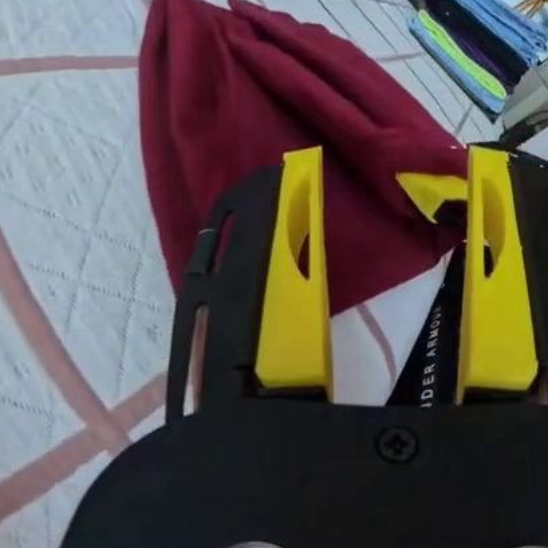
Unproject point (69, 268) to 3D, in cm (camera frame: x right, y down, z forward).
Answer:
(-11.0, 0.3, 19.4)

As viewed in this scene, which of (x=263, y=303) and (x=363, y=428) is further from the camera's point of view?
(x=263, y=303)

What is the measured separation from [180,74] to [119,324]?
186 mm

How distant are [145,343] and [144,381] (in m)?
0.02

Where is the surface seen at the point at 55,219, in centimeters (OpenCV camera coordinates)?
(-12.3, -2.2, 19.9)

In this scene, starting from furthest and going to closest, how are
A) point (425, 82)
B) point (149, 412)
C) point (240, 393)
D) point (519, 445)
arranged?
point (425, 82) > point (149, 412) > point (240, 393) > point (519, 445)

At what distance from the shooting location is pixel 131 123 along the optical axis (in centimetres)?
25.2

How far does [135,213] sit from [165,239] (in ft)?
0.08

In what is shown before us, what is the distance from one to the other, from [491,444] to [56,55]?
1.044ft

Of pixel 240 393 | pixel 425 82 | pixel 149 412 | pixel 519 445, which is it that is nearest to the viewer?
pixel 519 445

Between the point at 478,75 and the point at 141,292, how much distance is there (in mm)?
1160

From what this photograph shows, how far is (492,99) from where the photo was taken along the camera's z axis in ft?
3.11

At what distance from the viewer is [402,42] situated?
81.3 cm

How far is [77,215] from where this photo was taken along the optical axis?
20.7cm

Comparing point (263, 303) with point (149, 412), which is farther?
point (149, 412)

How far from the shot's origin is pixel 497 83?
2.988ft

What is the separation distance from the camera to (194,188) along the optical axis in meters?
0.25

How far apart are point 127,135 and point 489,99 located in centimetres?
113.4

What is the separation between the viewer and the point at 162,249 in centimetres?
23.0

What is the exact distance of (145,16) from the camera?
0.29 m

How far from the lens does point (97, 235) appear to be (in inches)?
8.30

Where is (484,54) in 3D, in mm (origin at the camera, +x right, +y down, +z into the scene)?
(623, -646, 871)
